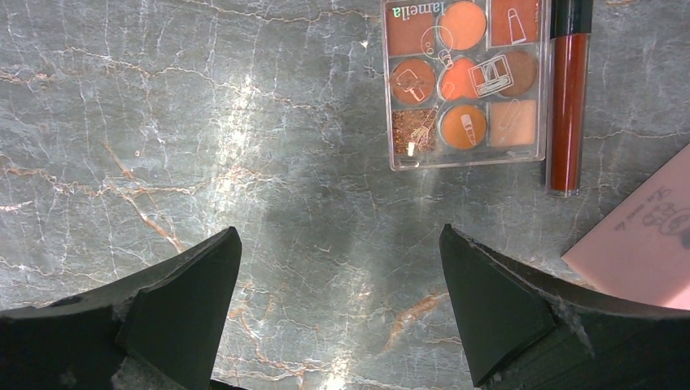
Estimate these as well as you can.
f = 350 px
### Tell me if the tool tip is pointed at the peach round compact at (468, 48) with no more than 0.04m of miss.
no

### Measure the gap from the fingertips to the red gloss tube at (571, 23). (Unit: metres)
It's 0.123m.

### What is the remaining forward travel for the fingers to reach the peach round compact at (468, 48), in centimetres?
The peach round compact at (468, 48): 5.6cm.

